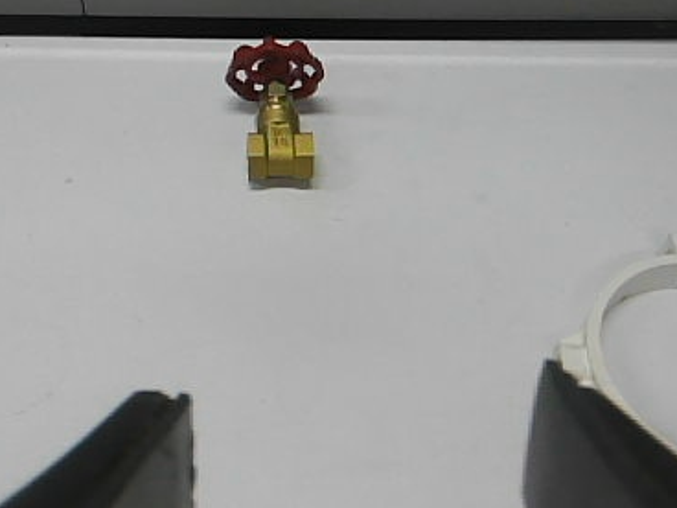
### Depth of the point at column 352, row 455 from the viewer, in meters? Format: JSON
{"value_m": 0.37}

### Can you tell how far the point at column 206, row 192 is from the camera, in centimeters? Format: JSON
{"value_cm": 46}

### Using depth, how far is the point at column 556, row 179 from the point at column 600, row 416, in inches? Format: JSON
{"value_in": 15}

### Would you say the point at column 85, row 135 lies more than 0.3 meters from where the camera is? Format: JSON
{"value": true}

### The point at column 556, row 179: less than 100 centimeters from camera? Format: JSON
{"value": true}

